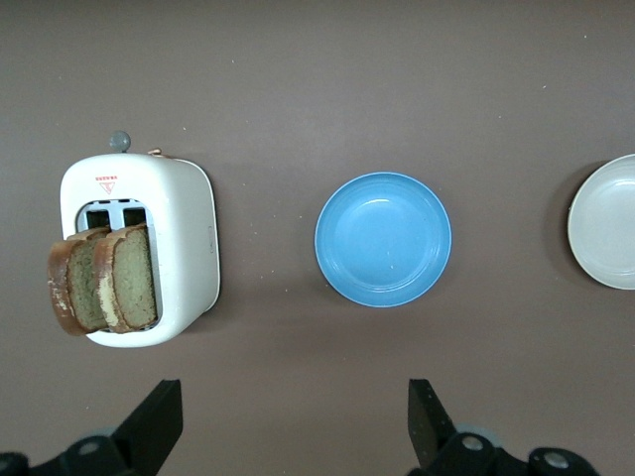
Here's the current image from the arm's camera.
width of the blue plate at (382, 230) in scene - 7.8 inches
